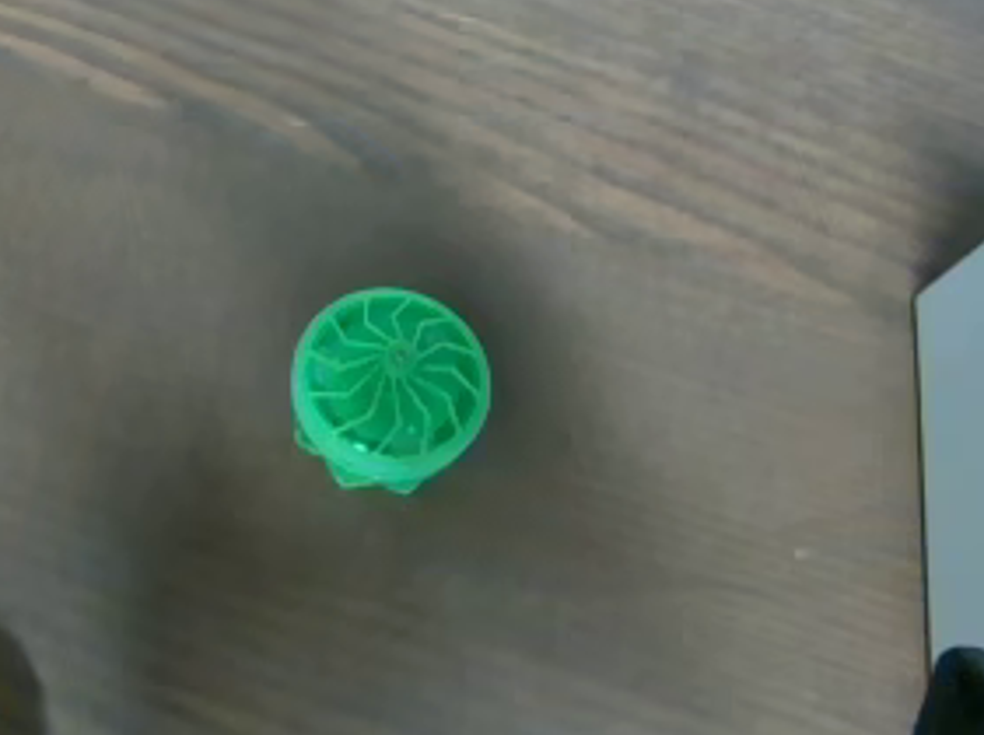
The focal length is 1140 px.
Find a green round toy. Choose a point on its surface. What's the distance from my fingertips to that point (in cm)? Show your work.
Where the fingertips would meet: pixel (345, 712), depth: about 9.5 cm
Green round toy: pixel (390, 362), depth: about 29.5 cm
Forward = object depth - fingertip depth = 29.5 - 9.5 = 20.0 cm
Right of the fingertips: about 1.0 cm
Down from the fingertips: about -2.0 cm
Straight-line distance = sqrt(forward^2 + right^2 + down^2) = sqrt(20.0^2 + 1.0^2 + (-2.0)^2) = 20.1 cm
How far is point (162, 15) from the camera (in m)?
0.366
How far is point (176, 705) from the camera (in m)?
0.276
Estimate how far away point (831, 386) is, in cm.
34.0
